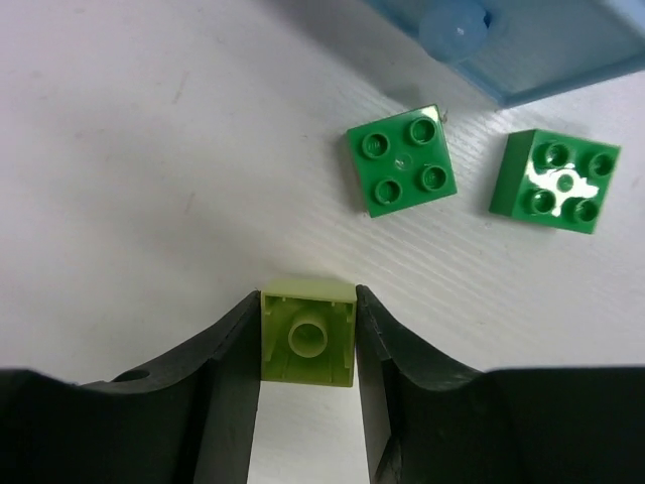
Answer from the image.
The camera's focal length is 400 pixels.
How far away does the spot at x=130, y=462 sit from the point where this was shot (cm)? 5.1 centimeters
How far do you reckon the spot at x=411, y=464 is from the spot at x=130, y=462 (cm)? 4.1 centimeters
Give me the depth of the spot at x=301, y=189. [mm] 157 millimeters
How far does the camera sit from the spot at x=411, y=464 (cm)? 6.2 centimeters
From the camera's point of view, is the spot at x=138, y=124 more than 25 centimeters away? no
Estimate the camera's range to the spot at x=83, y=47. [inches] 5.7 inches
